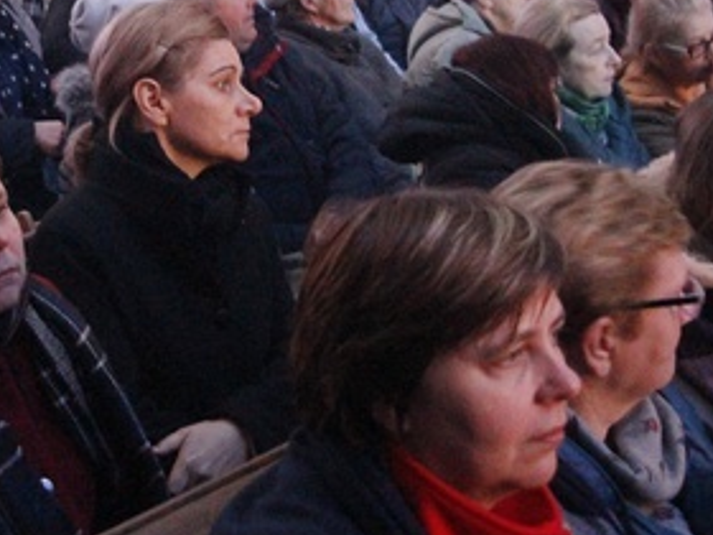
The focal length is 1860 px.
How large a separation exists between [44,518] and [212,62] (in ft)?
3.85

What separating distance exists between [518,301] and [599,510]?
45 centimetres

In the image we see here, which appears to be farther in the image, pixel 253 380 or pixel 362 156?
pixel 362 156

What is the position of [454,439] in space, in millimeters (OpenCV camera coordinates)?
(123, 217, 2388)

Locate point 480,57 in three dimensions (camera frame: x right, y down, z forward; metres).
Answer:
(0.31, -0.53, 4.68)

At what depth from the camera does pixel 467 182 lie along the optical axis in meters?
4.48

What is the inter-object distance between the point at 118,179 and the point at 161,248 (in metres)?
0.17

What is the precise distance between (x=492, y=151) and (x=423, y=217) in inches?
84.4

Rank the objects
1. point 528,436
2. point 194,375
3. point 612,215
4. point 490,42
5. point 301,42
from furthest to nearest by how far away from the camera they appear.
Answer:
point 301,42, point 490,42, point 194,375, point 612,215, point 528,436

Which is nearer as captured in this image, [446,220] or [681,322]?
[446,220]

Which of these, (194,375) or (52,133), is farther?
(52,133)

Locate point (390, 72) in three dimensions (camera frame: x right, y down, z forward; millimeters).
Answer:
(118, -669, 6367)

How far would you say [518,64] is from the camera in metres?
4.67

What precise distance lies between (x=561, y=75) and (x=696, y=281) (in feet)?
7.54

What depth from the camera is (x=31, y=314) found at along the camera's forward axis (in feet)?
10.4

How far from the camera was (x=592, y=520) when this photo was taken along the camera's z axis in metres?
2.68

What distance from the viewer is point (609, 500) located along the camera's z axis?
2757 millimetres

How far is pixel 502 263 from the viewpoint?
7.89ft

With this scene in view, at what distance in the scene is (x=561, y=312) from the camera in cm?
251

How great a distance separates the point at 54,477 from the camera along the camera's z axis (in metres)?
3.14

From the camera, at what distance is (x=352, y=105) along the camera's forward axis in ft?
18.3

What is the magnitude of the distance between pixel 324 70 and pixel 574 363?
281cm

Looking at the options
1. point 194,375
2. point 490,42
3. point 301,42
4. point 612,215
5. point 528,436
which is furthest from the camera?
point 301,42
